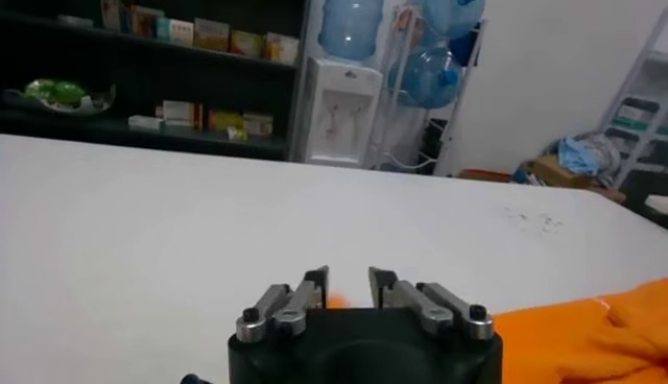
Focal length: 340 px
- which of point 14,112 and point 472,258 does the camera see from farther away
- The farther one is point 14,112.
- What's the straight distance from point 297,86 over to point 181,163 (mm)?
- Roughly 1228 mm.
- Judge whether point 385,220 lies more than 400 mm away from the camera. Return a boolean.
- True
